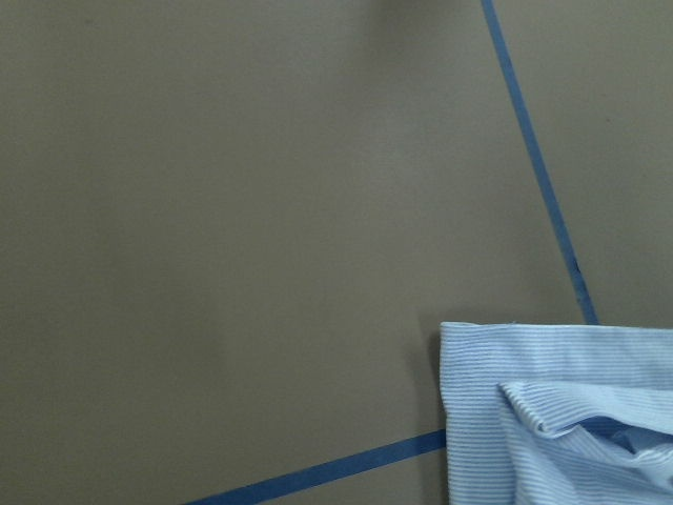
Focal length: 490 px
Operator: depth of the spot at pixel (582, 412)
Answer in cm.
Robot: 28.2cm
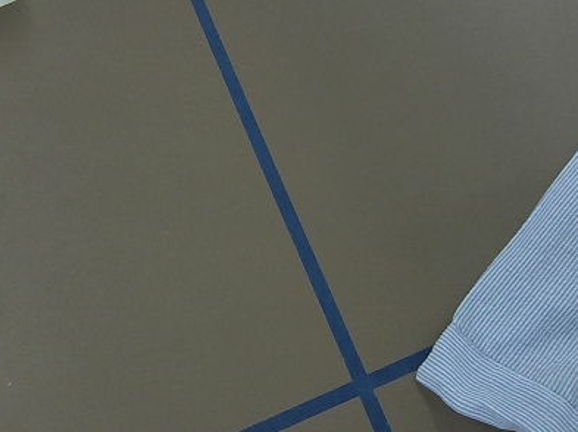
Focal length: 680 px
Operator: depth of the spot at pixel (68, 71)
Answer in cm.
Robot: 54.8cm
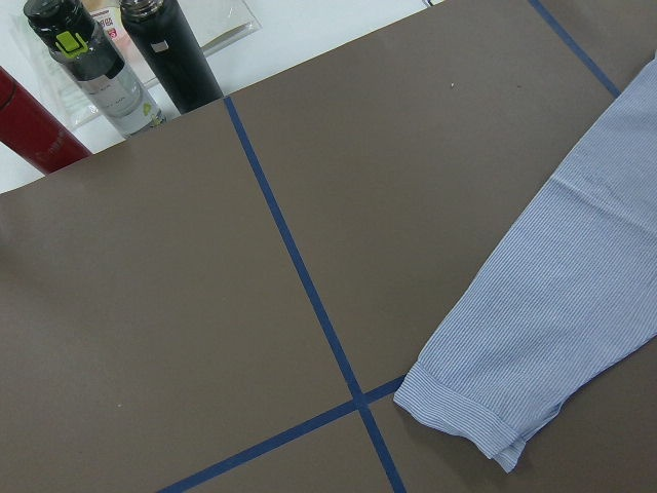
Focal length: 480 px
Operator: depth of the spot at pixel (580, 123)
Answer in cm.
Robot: 52.5cm
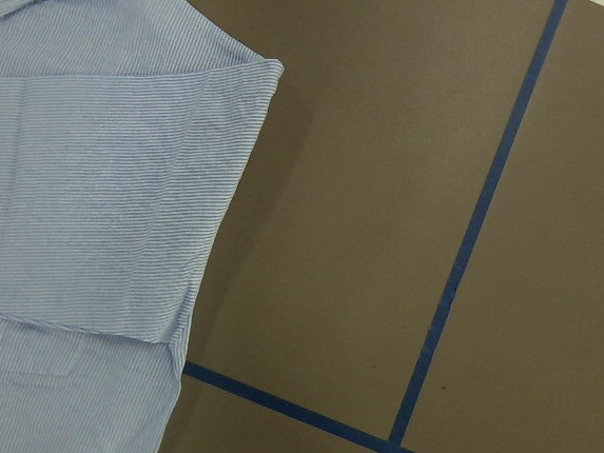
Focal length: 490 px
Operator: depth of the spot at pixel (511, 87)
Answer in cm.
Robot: 39.1cm
